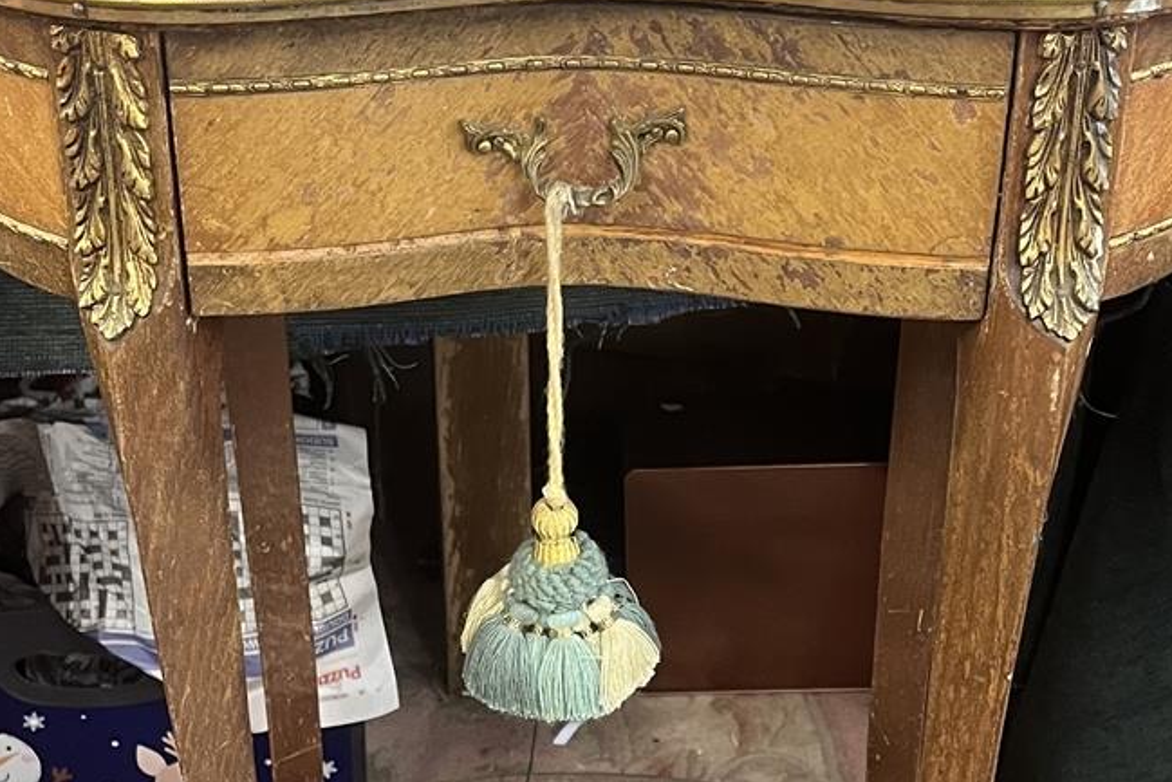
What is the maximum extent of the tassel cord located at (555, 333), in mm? Around 110 millimeters.
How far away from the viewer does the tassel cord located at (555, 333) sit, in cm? Around 99.1 centimeters.
